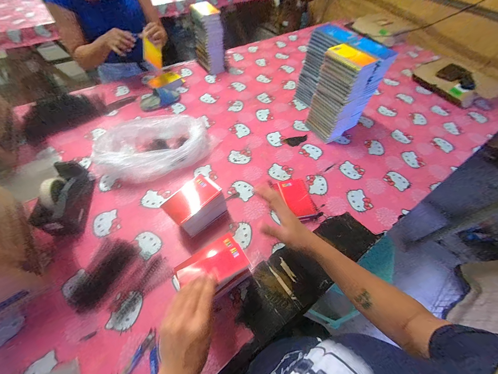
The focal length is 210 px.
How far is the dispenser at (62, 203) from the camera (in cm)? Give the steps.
Opposite edges: (77, 162), (51, 235)
Real size ~ 21.5 cm
Apparent size = sqrt((77 - 51)**2 + (235 - 162)**2) = 77 px
Distance = focal length * real size / apparent size = 210 * 21.5 / 77 = 58.6 cm
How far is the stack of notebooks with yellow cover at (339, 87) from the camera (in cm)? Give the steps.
Opposite edges: (359, 49), (320, 139)
Real size ~ 35.1 cm
Apparent size = sqrt((359 - 320)**2 + (139 - 49)**2) = 98 px
Distance = focal length * real size / apparent size = 210 * 35.1 / 98 = 75.2 cm
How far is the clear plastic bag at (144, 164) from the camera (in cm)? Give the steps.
Opposite edges: (92, 161), (207, 124)
Real size ~ 41.5 cm
Apparent size = sqrt((207 - 92)**2 + (161 - 124)**2) = 121 px
Distance = focal length * real size / apparent size = 210 * 41.5 / 121 = 72.0 cm
